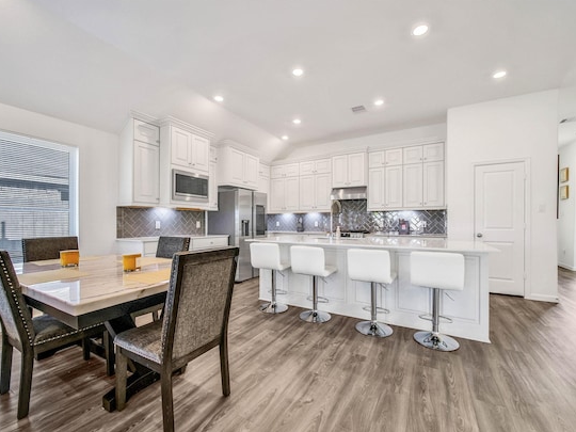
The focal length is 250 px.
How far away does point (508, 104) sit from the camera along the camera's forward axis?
3.72 m

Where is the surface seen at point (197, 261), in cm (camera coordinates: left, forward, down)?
(47, 131, 24)

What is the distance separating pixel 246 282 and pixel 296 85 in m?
3.47

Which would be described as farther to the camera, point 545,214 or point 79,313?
point 545,214

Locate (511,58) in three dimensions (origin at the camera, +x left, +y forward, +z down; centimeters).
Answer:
(-252, 283, -178)

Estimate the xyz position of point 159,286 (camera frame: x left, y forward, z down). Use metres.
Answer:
(0.73, 1.44, 0.40)

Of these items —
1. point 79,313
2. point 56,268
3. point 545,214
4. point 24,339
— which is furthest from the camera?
point 545,214

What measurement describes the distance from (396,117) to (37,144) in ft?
17.2

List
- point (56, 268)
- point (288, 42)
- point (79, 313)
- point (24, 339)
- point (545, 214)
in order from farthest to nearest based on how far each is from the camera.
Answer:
point (545, 214), point (288, 42), point (56, 268), point (24, 339), point (79, 313)

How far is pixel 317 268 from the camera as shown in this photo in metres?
2.70

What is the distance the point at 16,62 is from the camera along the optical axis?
8.44ft

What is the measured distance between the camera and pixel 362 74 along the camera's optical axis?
3.17 m

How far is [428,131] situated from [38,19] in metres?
5.56

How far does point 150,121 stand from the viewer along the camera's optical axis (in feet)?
12.7

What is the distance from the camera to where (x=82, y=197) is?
3461 millimetres

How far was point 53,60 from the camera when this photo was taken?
2684 millimetres

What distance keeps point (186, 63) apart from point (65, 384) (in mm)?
3232

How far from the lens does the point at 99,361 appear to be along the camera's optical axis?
83.3 inches

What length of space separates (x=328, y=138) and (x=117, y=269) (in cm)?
478

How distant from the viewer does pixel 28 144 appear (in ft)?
10.1

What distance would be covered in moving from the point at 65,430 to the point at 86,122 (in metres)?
3.50

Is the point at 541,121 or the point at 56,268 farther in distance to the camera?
the point at 541,121

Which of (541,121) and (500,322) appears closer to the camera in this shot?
(500,322)
